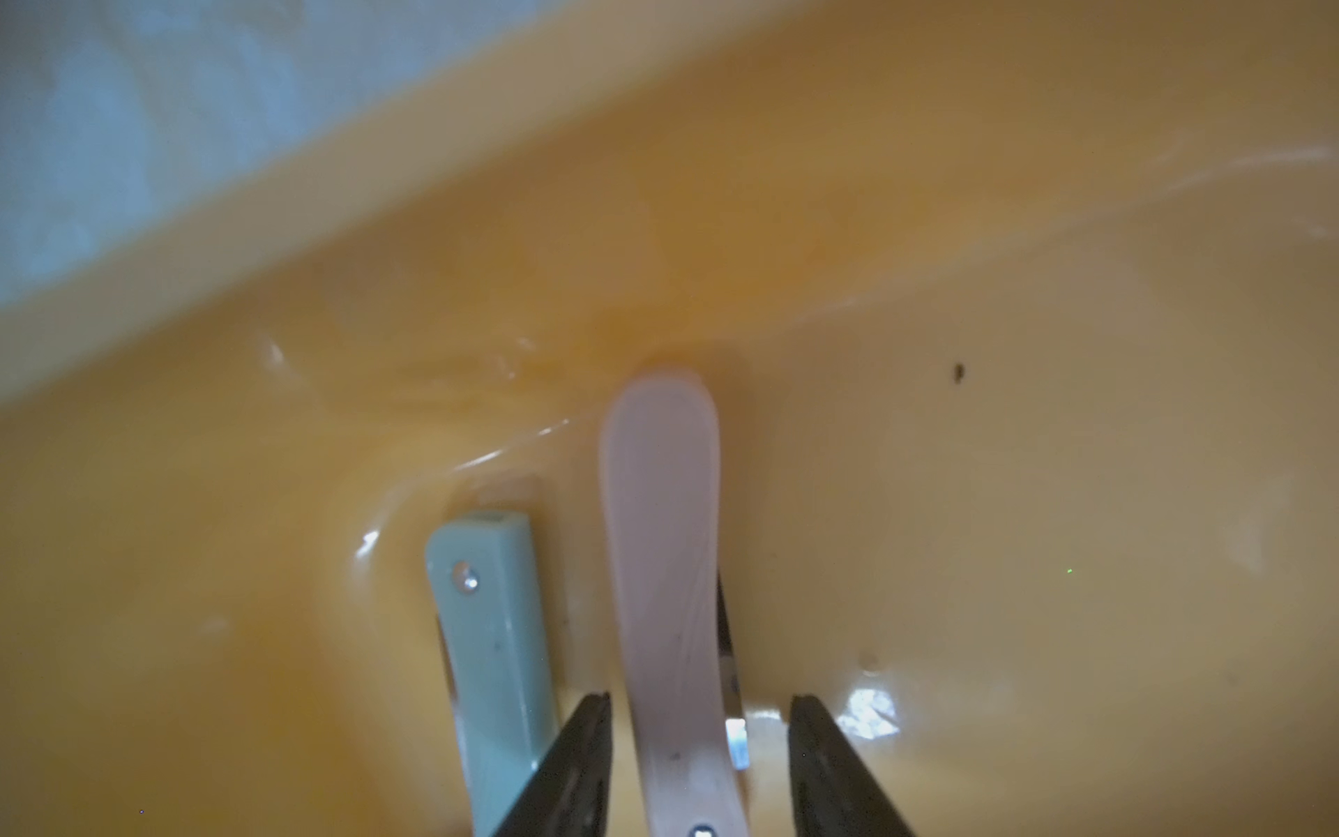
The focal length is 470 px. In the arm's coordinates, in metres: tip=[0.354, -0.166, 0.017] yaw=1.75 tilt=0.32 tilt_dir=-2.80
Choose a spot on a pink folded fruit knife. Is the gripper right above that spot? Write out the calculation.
Pink folded fruit knife: pixel (662, 550)
Going straight down, the gripper lands at: (681, 700)
Offset right in the picture ≈ -0.003 m
Offset up in the picture ≈ 0.031 m
Picture right, in the arm's axes = (cos(yaw), sin(yaw)) = (cos(1.75), sin(1.75)) = (-0.178, 0.984)
Picture up, in the arm's axes = (-sin(yaw), cos(yaw)) = (-0.984, -0.178)
Move = offset right · picture right + offset up · picture up = -0.003 · (-0.178, 0.984) + 0.031 · (-0.984, -0.178) = (-0.030, -0.008) m
Target = tip + move = (0.354, -0.166) + (-0.030, -0.008) = (0.324, -0.174) m
Length of the move = √((-0.030)² + (-0.008)²) = 0.031 m
Lined up (within 0.02 m)? 0.031 ≥ 0.02, so no
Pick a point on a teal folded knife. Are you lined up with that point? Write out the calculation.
Teal folded knife: pixel (493, 638)
Going straight down, the gripper lands at: (681, 700)
Offset right in the picture ≈ -0.036 m
Offset up in the picture ≈ 0.014 m
Picture right, in the arm's axes = (cos(yaw), sin(yaw)) = (cos(1.75), sin(1.75)) = (-0.178, 0.984)
Picture up, in the arm's axes = (-sin(yaw), cos(yaw)) = (-0.984, -0.178)
Move = offset right · picture right + offset up · picture up = -0.036 · (-0.178, 0.984) + 0.014 · (-0.984, -0.178) = (-0.007, -0.038) m
Target = tip + move = (0.354, -0.166) + (-0.007, -0.038) = (0.347, -0.204) m
Length of the move = √((-0.007)² + (-0.038)²) = 0.039 m
Lined up (within 0.02 m)? 0.039 ≥ 0.02, so no
